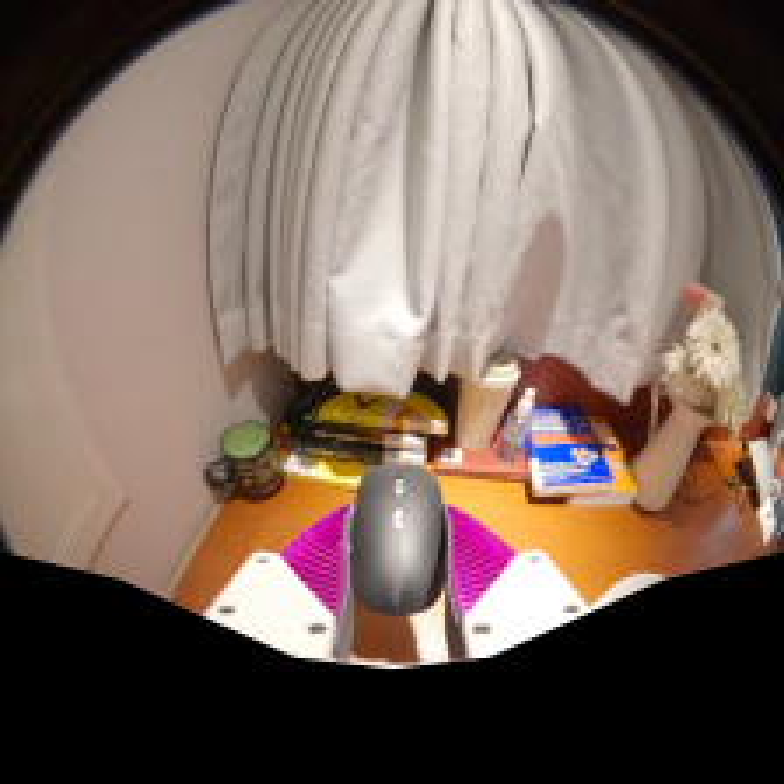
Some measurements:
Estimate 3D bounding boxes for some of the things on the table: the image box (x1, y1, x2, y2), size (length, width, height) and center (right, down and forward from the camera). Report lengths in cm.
green mug: [203, 424, 284, 500]; [11.8, 7.7, 10.0]; [-21.9, 11.7, 42.1] cm

